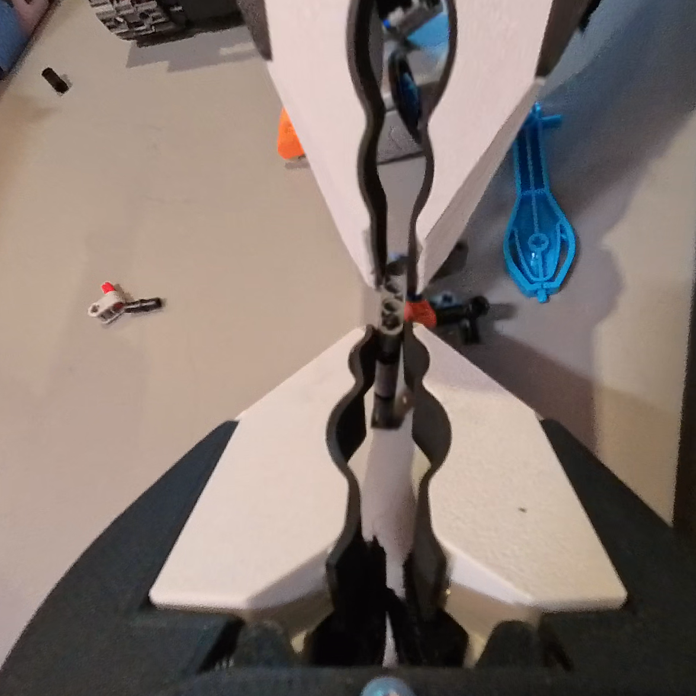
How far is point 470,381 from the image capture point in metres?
0.103

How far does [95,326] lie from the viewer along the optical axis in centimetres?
23.7

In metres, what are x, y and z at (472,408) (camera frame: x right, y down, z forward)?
(0.026, 0.013, 0.095)

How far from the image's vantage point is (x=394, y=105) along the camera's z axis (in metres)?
0.198

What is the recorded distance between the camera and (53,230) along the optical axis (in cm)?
27.2

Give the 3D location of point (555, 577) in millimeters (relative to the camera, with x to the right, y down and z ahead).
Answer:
(29, 32, 61)

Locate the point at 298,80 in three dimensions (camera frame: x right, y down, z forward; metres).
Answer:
(-0.010, -0.062, 0.118)

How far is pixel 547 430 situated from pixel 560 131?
0.550ft

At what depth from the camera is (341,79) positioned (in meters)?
0.115

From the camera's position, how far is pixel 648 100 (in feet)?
0.643

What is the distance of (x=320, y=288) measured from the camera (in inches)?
8.19

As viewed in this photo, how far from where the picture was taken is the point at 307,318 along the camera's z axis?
20.4cm

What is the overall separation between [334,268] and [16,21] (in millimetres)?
301

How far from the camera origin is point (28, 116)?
12.64 inches
